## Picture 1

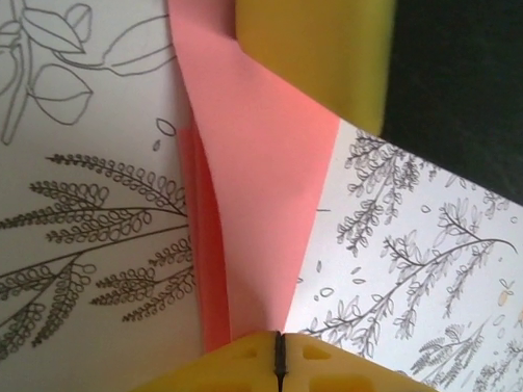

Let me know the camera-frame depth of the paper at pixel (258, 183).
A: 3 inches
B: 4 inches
B
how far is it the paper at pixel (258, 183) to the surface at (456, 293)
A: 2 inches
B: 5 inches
B
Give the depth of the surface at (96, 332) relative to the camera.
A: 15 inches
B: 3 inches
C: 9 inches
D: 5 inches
B
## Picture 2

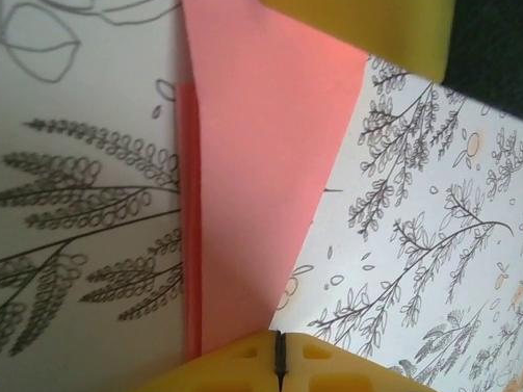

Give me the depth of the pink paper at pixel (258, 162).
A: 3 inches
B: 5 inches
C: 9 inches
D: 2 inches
A
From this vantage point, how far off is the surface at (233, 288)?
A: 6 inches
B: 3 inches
B
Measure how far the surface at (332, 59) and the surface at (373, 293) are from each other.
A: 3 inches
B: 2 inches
A
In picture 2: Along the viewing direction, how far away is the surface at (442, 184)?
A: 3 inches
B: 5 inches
B
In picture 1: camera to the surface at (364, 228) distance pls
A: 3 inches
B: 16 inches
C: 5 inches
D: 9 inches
C
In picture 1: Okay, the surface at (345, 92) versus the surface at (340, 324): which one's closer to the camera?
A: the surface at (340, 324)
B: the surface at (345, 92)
B
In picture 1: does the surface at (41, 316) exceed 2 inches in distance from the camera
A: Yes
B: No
A
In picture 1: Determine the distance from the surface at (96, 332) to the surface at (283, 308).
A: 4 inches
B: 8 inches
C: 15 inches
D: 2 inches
D
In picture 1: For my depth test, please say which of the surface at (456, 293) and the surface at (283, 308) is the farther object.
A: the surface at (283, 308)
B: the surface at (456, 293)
B
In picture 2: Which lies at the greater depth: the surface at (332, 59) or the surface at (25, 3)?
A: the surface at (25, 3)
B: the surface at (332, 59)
B
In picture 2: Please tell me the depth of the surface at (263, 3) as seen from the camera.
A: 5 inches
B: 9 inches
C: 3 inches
C
